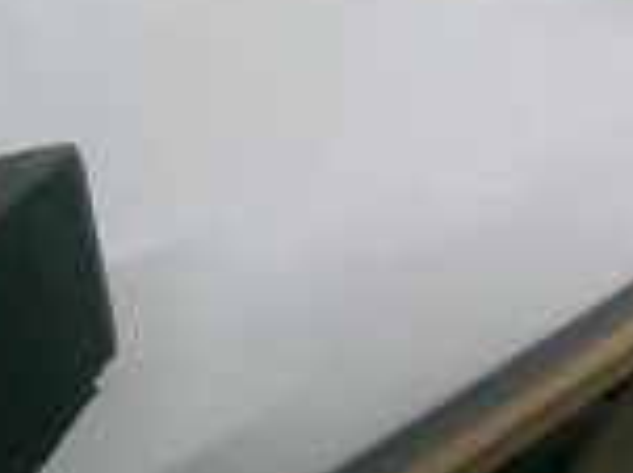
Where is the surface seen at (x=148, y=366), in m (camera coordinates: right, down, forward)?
(-0.020, 0.016, 0.116)

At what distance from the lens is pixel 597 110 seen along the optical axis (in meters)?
0.145

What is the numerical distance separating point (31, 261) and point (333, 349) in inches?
1.90

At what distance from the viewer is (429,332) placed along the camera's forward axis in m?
0.120

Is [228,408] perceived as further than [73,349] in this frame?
Yes

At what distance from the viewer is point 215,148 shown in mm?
137

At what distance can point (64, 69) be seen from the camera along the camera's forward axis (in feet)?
0.477

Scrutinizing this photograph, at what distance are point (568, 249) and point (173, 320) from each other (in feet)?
0.181

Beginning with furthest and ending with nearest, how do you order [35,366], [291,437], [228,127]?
[228,127]
[291,437]
[35,366]

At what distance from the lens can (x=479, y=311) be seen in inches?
4.83

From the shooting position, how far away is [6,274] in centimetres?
7.5

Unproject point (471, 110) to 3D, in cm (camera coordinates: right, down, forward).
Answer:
(2.5, -2.0, 14.4)

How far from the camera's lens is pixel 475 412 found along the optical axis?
0.391 feet

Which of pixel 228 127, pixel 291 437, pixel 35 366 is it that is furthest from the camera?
pixel 228 127

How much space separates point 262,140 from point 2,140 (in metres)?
0.035

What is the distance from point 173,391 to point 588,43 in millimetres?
92

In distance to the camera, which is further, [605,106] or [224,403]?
[605,106]

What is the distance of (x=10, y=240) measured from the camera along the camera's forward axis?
0.251ft

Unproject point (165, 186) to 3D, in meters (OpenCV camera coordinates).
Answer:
(-0.020, -0.007, 0.133)

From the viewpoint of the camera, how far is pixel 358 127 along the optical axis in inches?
5.54

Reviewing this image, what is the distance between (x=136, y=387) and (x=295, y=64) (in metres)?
0.059
